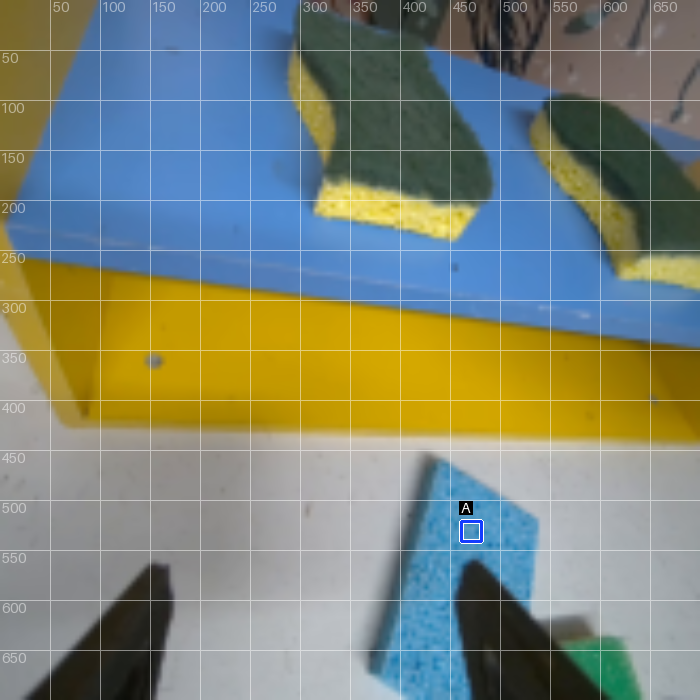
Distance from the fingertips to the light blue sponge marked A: 193 mm.
